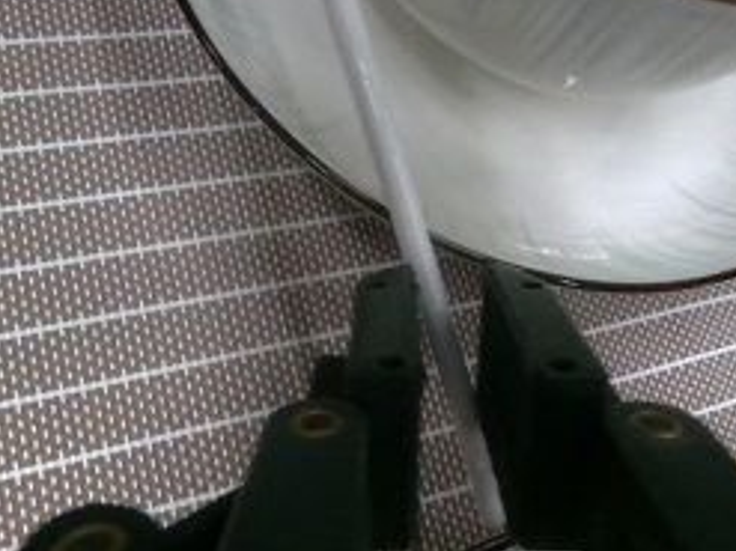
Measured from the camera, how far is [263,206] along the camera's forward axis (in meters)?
0.143

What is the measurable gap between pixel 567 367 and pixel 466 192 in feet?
0.268

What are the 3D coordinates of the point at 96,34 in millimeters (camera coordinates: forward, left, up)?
(146, 60, 53)

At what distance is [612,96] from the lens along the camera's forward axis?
125mm

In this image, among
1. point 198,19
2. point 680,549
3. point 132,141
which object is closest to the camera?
point 680,549

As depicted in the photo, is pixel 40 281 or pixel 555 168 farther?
pixel 555 168

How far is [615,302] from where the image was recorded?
159mm

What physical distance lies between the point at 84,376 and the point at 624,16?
0.113 meters

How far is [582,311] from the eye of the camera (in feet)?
0.510

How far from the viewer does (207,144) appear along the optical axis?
0.474ft

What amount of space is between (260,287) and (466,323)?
4.5cm

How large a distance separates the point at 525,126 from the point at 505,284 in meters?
0.082

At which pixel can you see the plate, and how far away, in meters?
(648, 192), 0.159 meters

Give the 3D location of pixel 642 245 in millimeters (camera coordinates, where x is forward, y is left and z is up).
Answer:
(145, -62, 7)

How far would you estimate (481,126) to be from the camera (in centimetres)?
16.1

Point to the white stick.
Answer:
(385, 162)

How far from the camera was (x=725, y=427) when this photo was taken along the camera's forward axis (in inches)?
6.10

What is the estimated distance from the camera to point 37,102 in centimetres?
13.8
